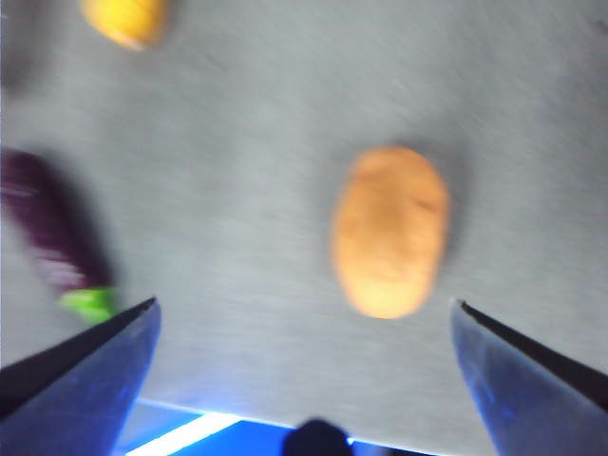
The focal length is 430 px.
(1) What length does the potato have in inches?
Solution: 3.7
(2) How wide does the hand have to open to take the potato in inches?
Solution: 2.4
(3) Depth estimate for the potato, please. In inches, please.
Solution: 8.5
